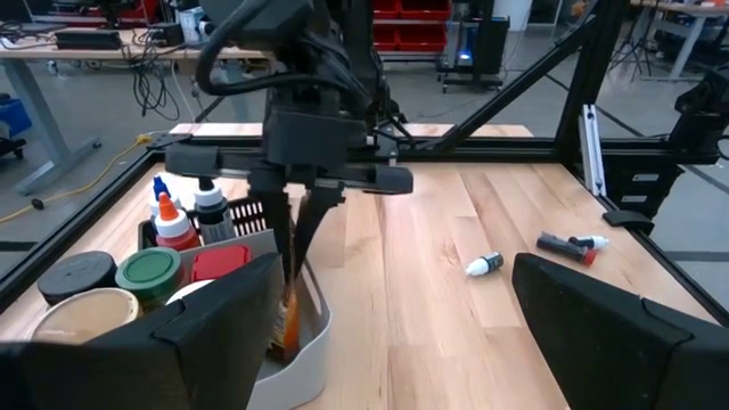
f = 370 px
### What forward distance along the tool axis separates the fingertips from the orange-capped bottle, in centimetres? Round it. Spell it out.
Twenty-one centimetres.

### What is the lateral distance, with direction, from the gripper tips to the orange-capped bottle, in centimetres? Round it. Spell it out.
Nineteen centimetres left.

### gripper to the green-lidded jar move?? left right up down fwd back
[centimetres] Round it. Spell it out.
Sixteen centimetres left, eight centimetres down, thirteen centimetres forward.

